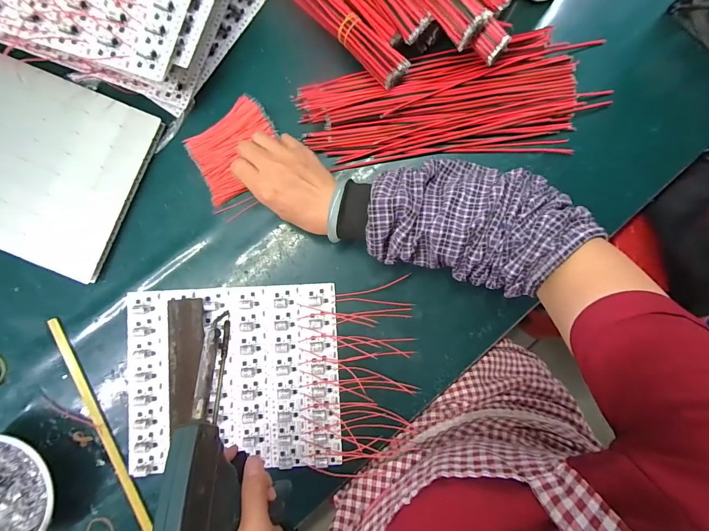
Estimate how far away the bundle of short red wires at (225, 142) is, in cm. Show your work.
Edges: (202, 176), (271, 122)
Actual size ≈ 10.3 cm
Apparent size = √((271 - 202)² + (176 - 122)²) = 88 px
Focal length ≈ 340 px
Distance = focal length × actual size / apparent size = 340 × 10.3 / 88 = 39.8 cm
